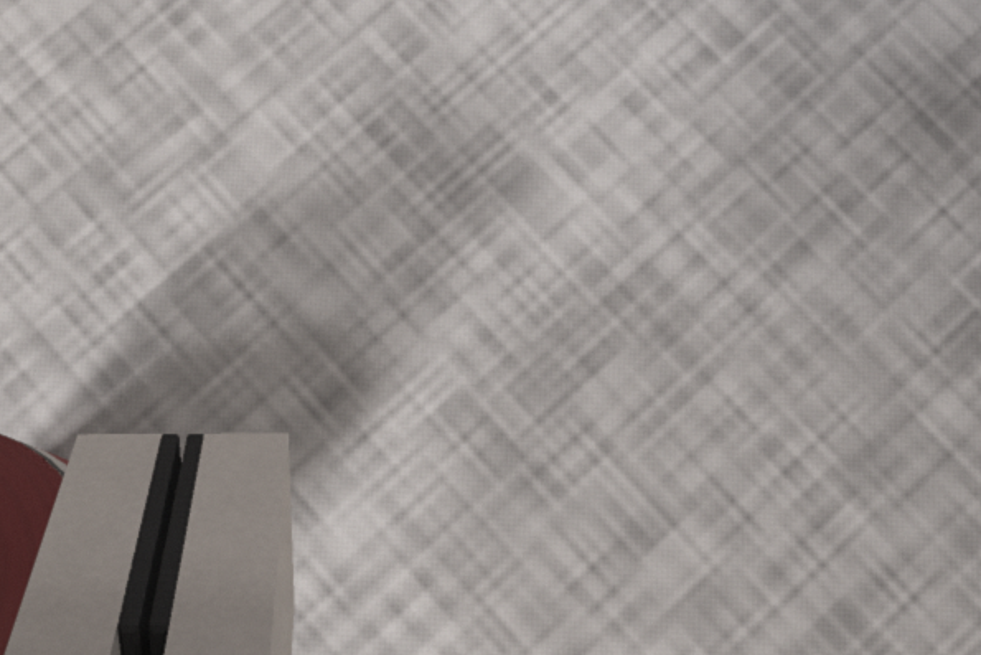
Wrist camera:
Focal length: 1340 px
| fingertips → the spot at pixel x=976, y=32 | 25.4 centimeters |
| the spot at pixel x=269, y=238 distance from fingertips | 17.0 centimeters |
